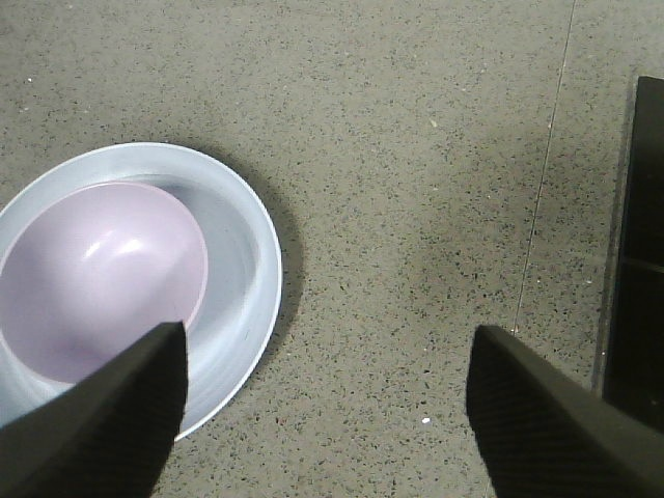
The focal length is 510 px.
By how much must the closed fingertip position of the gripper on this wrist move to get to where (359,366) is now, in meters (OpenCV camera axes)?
(0.018, 0.062, 0.232)

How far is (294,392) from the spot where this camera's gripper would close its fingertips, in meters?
0.242

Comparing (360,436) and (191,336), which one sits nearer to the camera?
(360,436)

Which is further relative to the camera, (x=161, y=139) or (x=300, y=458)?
(x=161, y=139)

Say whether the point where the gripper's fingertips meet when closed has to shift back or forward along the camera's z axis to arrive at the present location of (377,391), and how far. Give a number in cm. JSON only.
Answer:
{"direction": "forward", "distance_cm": 22.5}

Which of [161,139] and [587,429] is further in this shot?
[161,139]

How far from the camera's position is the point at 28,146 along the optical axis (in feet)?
1.441

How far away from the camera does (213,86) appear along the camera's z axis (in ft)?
1.497

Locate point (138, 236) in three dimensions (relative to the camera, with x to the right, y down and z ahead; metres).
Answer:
(-0.142, 0.002, 0.377)

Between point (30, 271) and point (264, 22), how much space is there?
29.8 centimetres

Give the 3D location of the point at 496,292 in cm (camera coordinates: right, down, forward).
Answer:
(11.7, 4.2, 37.0)

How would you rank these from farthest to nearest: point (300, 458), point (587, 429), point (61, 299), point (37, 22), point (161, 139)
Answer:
point (37, 22), point (161, 139), point (61, 299), point (300, 458), point (587, 429)

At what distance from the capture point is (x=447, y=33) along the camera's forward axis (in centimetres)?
46.8

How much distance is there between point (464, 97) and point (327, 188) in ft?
0.475

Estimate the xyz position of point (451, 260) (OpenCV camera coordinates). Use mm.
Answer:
(88, 21, 381)

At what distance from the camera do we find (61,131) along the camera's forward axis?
444 millimetres

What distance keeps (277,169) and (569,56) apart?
27.4cm

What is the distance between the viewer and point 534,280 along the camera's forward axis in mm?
372

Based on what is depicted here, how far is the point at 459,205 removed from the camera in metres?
0.399

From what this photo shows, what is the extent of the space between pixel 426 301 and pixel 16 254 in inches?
10.97

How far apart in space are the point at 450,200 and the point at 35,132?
356mm

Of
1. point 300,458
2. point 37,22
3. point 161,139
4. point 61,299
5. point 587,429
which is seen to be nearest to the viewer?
point 587,429

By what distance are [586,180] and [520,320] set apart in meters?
0.129

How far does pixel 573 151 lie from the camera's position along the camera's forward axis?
16.27 inches

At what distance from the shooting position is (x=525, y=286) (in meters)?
0.370

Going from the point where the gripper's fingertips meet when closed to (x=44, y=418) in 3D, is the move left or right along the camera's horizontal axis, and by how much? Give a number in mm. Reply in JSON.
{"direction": "left", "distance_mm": 43}

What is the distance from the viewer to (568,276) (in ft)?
1.221
